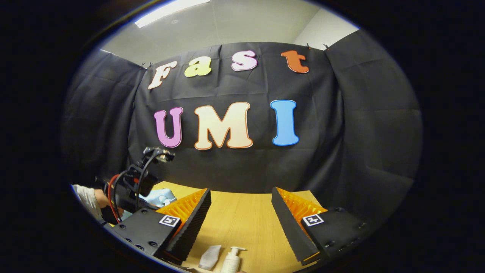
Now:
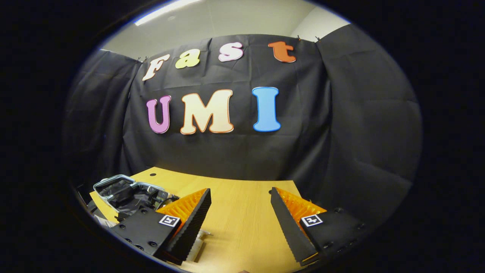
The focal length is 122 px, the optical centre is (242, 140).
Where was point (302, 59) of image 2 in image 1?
[315, 69]
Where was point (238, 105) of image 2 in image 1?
[256, 119]
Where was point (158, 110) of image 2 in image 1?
[168, 123]
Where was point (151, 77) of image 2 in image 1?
[158, 86]
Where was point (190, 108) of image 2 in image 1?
[204, 122]
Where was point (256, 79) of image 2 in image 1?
[273, 91]
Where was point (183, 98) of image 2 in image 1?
[196, 111]
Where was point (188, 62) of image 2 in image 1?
[199, 71]
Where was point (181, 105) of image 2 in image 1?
[194, 118]
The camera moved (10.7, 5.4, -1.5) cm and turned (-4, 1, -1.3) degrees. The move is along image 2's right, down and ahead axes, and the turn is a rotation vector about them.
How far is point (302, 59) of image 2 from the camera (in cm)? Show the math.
Same point in image 1: (315, 69)
Lens distortion: too large to triangulate
Depth by eye: about 64.8 cm
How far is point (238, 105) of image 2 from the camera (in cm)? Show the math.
Same point in image 1: (256, 119)
Lens distortion: too large to triangulate
Depth by eye: about 76.4 cm
